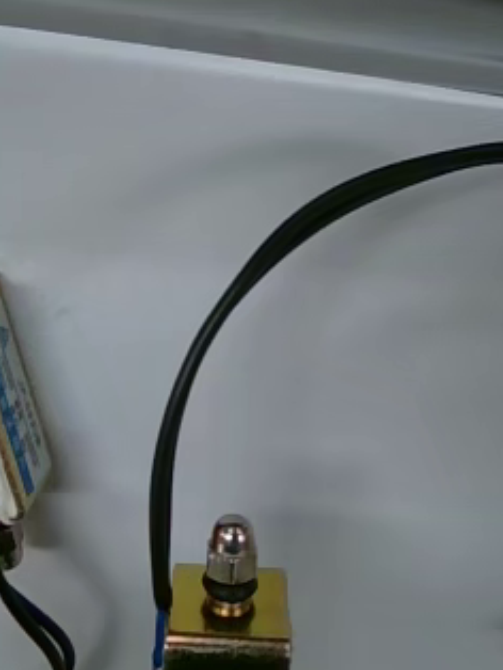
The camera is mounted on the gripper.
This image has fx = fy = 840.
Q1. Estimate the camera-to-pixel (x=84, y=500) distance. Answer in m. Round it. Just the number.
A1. 0.12

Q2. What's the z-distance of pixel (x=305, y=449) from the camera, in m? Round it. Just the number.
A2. 0.12

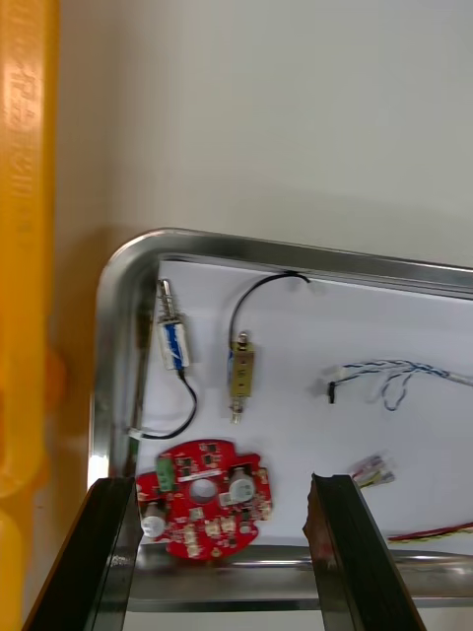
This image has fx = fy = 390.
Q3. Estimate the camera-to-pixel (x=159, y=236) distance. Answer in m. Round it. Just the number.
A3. 0.19

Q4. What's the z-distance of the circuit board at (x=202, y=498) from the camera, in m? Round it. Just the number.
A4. 0.27

